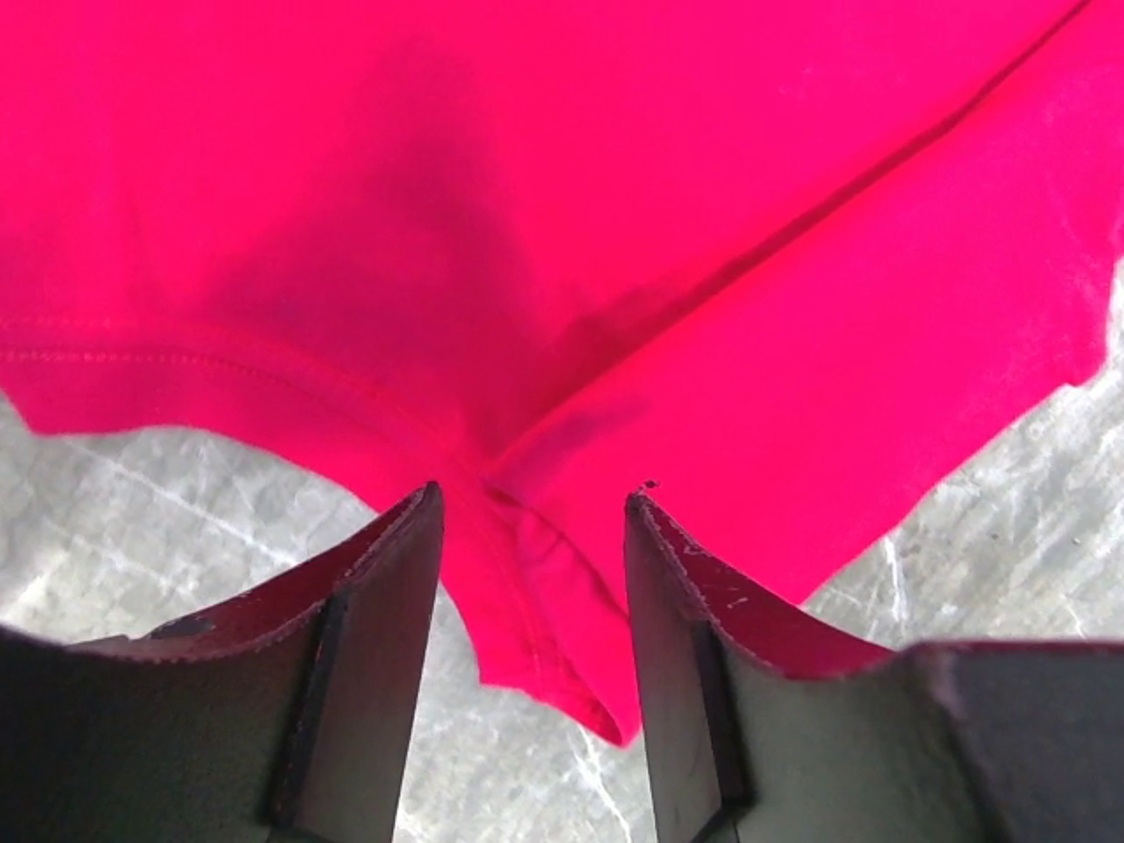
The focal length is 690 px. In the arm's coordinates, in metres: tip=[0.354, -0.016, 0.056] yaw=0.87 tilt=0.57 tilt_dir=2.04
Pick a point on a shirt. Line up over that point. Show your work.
Shirt: at (615, 211)
Spot straight below the gripper: (502, 438)
Error right in the picture ≈ 0.029 m
Error up in the picture ≈ 0.059 m
Picture right, in the arm's axes = (cos(yaw), sin(yaw)) = (cos(0.87), sin(0.87)) = (0.645, 0.764)
Picture up, in the arm's axes = (-sin(yaw), cos(yaw)) = (-0.764, 0.645)
Move = error right × picture right + error up × picture up = 0.029 × (0.645, 0.764) + 0.059 × (-0.764, 0.645) = (-0.026, 0.060) m
Goal = tip + move = (0.354, -0.016) + (-0.026, 0.060) = (0.328, 0.044) m
Length of the move = √((-0.026)² + 0.060²) = 0.065 m
Lined up before the move (within 0.02 m)? 0.065 ≥ 0.02, so no
